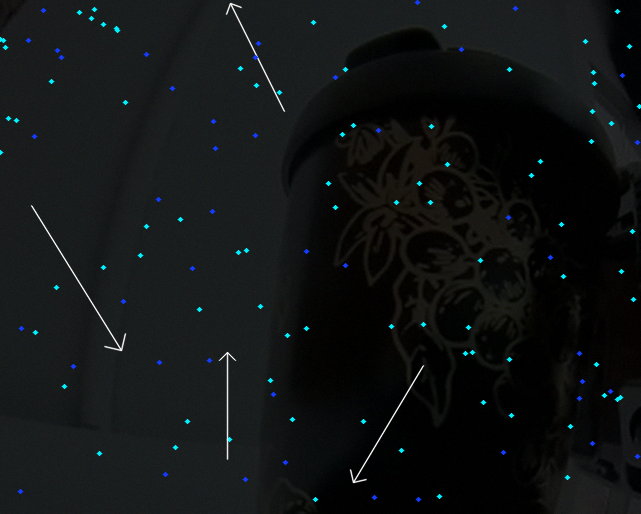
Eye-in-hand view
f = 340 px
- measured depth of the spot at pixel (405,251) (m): 0.07
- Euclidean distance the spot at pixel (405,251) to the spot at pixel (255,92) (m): 0.63
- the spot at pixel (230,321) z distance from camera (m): 0.51
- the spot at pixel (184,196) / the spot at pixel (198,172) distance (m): 0.05
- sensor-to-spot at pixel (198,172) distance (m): 0.56
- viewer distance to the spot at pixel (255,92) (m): 0.61
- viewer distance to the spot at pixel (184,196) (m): 0.54
